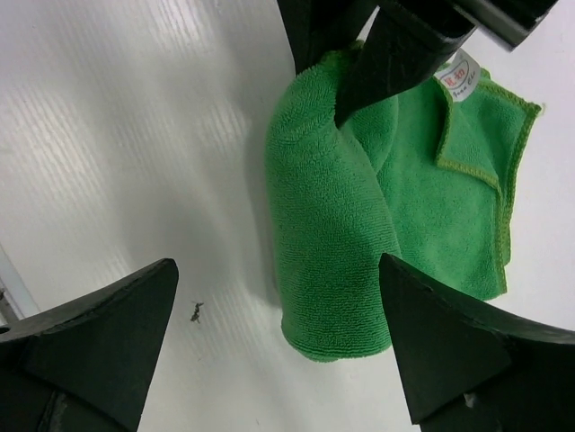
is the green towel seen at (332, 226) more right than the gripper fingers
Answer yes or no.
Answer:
yes
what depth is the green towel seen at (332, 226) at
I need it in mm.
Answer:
159
